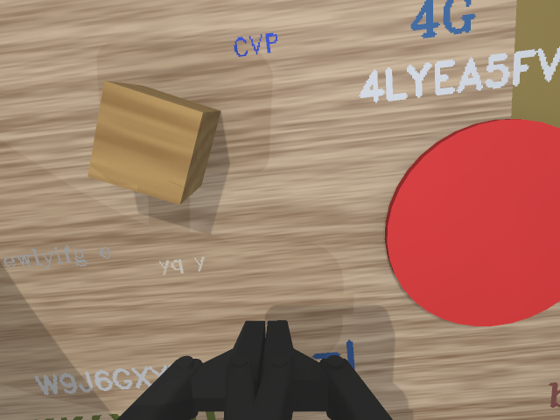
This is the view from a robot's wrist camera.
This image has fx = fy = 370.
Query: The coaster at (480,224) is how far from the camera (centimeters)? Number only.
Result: 14.9
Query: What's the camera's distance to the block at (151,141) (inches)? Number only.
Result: 4.6
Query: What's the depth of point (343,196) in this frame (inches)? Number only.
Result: 6.0
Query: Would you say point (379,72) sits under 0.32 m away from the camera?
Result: Yes
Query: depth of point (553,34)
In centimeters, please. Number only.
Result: 13.4
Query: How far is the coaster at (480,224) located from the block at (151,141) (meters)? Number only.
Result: 0.128
